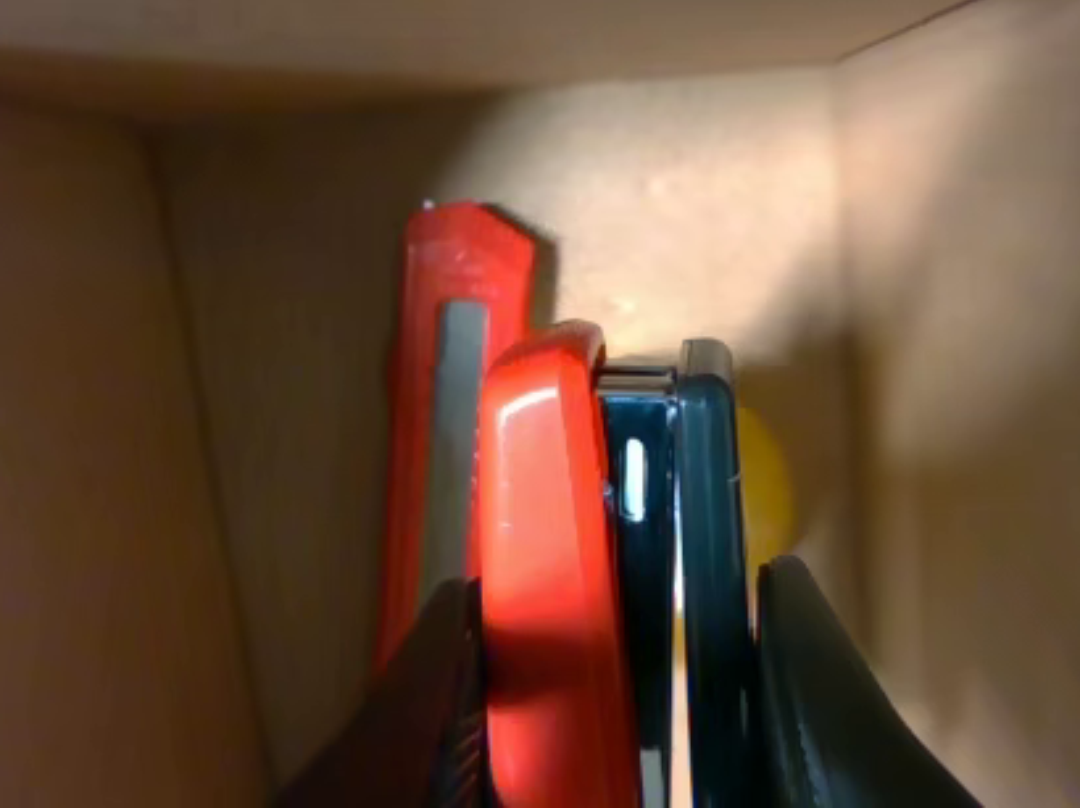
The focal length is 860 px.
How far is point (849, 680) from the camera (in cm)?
6.2
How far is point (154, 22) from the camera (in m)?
0.079
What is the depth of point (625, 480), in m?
0.077
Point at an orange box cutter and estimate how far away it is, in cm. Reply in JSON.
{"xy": [562, 701], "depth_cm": 6.8}
